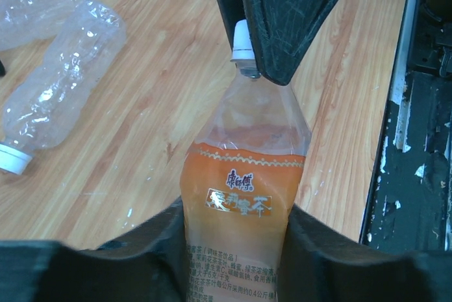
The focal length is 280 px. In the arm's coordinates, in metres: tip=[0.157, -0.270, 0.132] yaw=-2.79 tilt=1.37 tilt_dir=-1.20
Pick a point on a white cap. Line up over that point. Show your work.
White cap: at (8, 159)
Going straight down, the gripper lands at: (234, 191)
Offset right in the picture ≈ -0.227 m
Offset up in the picture ≈ 0.067 m
Picture right, in the arm's axes = (cos(yaw), sin(yaw)) = (cos(-2.79), sin(-2.79)) = (-0.939, -0.344)
Picture up, in the arm's axes = (-sin(yaw), cos(yaw)) = (0.344, -0.939)
Move = offset right × picture right + offset up × picture up = -0.227 × (-0.939, -0.344) + 0.067 × (0.344, -0.939) = (0.236, 0.015) m
New position = tip + move = (0.157, -0.270) + (0.236, 0.015) = (0.393, -0.255) m
Length of the move = √(0.236² + 0.015²) = 0.236 m
Already lined up (within 0.02 m)? 0.236 ≥ 0.02, so no
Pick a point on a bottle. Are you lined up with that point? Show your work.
Bottle: at (45, 102)
Going straight down, the gripper lands at: (234, 191)
Offset right in the picture ≈ -0.196 m
Offset up in the picture ≈ 0.121 m
Picture right, in the arm's axes = (cos(yaw), sin(yaw)) = (cos(-2.79), sin(-2.79)) = (-0.939, -0.344)
Picture up, in the arm's axes = (-sin(yaw), cos(yaw)) = (0.344, -0.939)
Move = offset right × picture right + offset up × picture up = -0.196 × (-0.939, -0.344) + 0.121 × (0.344, -0.939) = (0.226, -0.046) m
New position = tip + move = (0.157, -0.270) + (0.226, -0.046) = (0.383, -0.316) m
Length of the move = √(0.226² + (-0.046)²) = 0.231 m
Lined up (within 0.02 m)? 0.231 ≥ 0.02, so no
